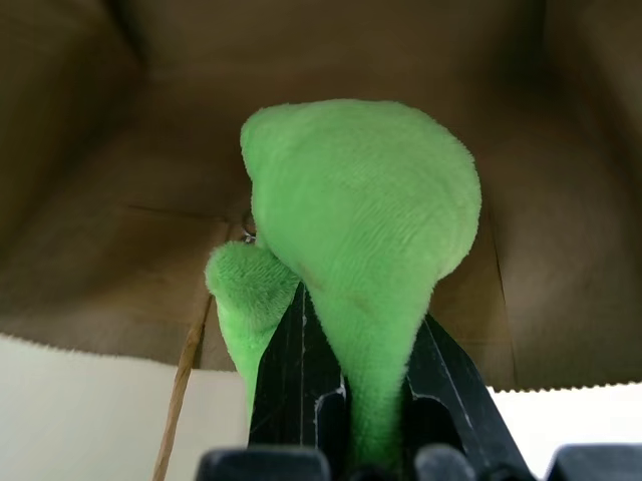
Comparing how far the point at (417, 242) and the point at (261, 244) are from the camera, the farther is the point at (261, 244).
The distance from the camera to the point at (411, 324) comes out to 6.4 centimeters.
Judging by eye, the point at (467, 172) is 7.4 centimeters from the camera.
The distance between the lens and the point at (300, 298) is 7.9 centimeters.
